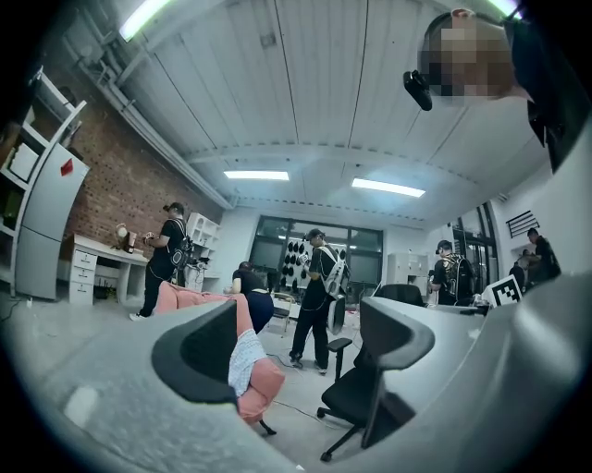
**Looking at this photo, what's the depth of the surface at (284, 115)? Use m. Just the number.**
1.460

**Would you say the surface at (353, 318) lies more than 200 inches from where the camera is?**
No.

